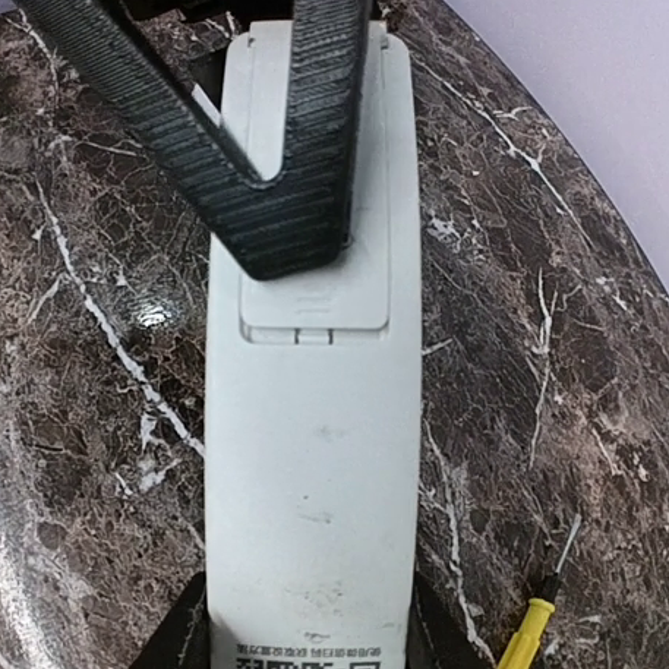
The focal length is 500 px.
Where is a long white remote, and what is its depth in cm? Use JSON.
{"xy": [312, 352], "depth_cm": 8.0}
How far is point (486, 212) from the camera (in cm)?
39.9
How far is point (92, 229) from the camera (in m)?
0.310
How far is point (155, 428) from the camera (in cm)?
27.4
